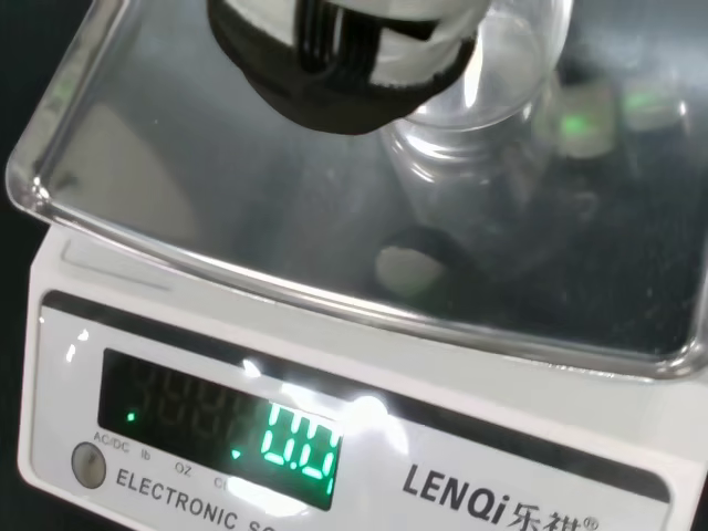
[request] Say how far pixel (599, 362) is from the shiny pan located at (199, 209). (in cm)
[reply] Around 10.4 cm.
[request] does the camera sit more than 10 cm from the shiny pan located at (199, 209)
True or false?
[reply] True.
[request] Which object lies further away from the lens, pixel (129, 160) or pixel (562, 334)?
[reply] Pixel (129, 160).
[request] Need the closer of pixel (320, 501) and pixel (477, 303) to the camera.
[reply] Pixel (477, 303).
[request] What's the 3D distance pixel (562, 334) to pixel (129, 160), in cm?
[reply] Around 12.1 cm.
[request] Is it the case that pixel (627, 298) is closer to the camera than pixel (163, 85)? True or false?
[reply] True.
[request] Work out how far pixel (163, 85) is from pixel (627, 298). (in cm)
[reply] Around 13.6 cm.
